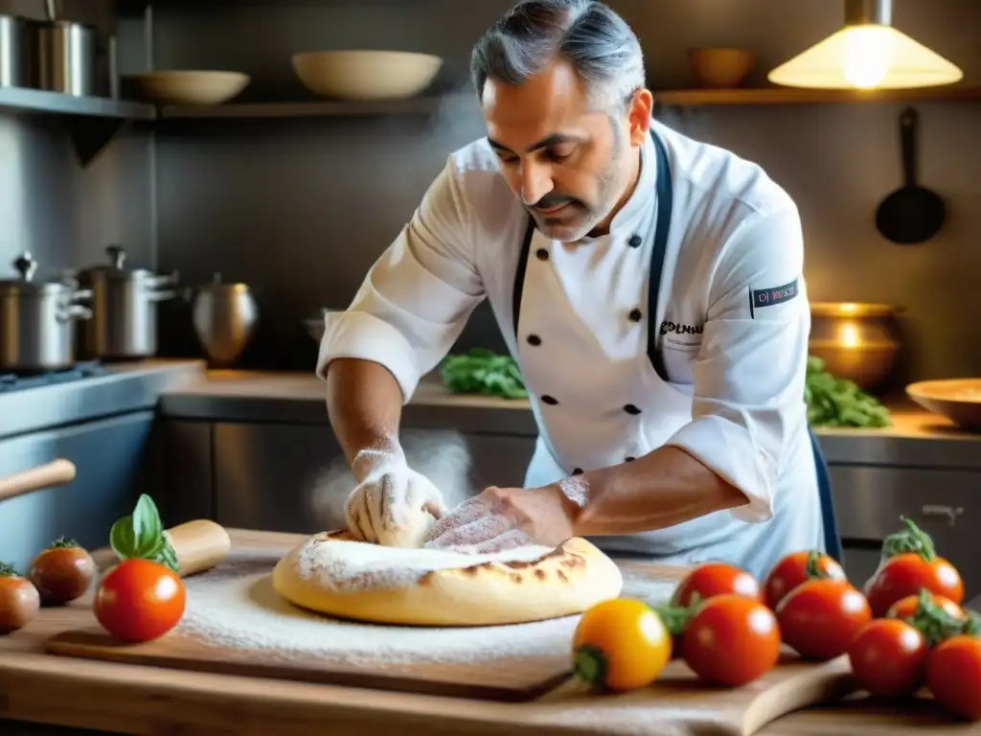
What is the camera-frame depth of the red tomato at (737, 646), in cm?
139.0
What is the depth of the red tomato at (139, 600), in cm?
154.3
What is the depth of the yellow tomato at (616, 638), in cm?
137.0
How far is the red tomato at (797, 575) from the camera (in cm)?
159.6
